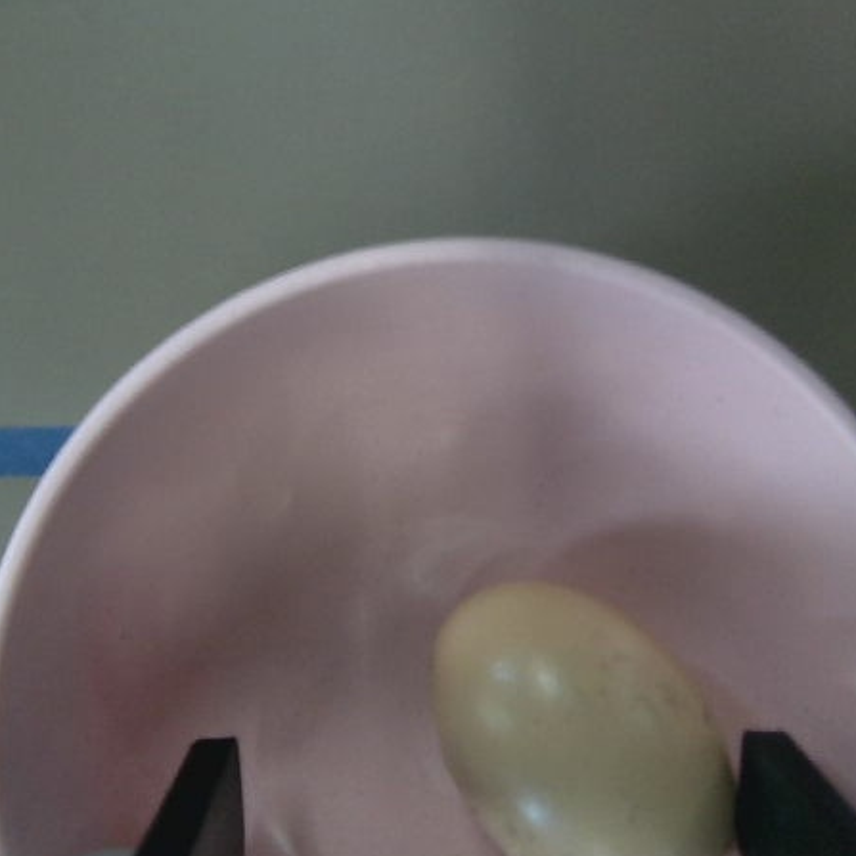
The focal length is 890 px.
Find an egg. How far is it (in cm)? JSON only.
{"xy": [586, 761], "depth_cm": 13.8}
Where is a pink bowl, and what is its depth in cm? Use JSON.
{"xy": [406, 426], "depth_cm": 15.5}
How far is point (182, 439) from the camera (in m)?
0.134
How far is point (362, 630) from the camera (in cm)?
16.6
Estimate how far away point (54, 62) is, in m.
0.178
